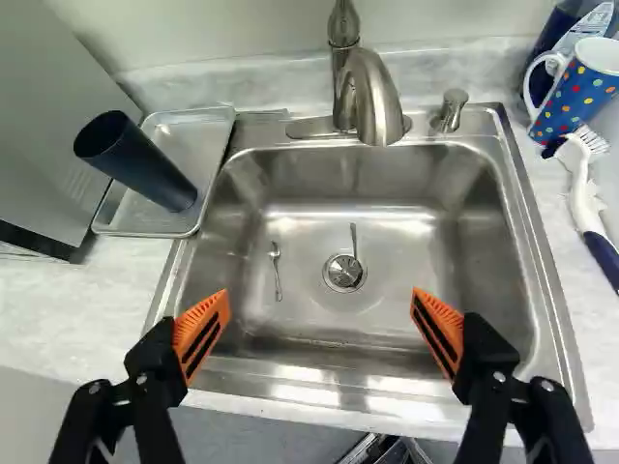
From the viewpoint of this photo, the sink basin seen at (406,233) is 23 inches away.
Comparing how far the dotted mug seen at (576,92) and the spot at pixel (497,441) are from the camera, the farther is the dotted mug seen at (576,92).
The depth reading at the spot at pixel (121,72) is 20 inches.
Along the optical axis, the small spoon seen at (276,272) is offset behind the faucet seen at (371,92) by 14 inches.
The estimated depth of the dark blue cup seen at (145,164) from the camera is 14 inches.
